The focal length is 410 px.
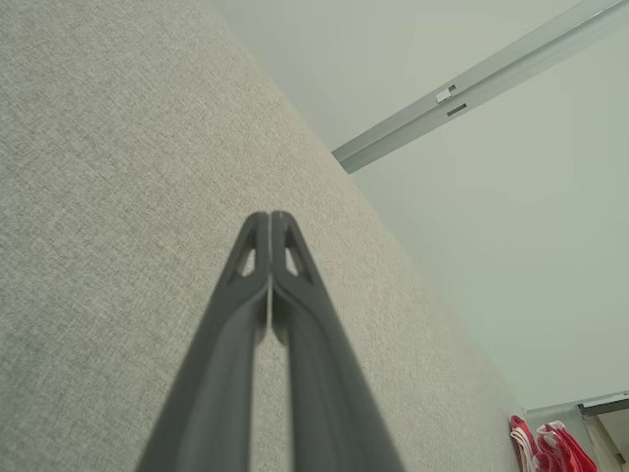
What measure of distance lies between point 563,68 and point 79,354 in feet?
2.701

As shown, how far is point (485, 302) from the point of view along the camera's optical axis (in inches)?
42.10

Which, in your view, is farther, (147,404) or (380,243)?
(380,243)

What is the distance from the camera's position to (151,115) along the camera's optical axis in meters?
0.221

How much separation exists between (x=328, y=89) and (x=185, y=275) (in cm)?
62.2

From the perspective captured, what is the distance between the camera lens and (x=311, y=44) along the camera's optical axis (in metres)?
0.689

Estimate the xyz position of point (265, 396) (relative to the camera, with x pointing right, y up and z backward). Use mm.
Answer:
(-26, -84, -216)

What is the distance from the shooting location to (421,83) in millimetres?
728

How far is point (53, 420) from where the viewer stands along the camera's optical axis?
13.4 cm

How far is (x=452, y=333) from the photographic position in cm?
53.3

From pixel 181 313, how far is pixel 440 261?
885 mm

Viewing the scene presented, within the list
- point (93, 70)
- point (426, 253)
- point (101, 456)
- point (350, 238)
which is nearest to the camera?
point (101, 456)

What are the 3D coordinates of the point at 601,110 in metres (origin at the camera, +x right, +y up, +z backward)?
(0.501, 0.222, -0.747)

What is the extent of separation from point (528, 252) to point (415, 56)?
1.719ft

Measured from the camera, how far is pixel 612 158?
80.4 centimetres

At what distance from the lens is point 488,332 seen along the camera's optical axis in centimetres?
114.2

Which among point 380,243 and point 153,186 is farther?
point 380,243

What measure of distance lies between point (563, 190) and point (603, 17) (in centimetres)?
32.4

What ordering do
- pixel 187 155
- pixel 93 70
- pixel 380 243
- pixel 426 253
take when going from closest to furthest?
pixel 93 70, pixel 187 155, pixel 380 243, pixel 426 253

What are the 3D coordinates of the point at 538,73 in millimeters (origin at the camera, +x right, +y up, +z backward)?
(380, 278, -711)

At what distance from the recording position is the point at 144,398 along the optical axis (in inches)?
6.41

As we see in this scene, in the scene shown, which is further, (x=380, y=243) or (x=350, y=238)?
(x=380, y=243)

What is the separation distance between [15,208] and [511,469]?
0.565m
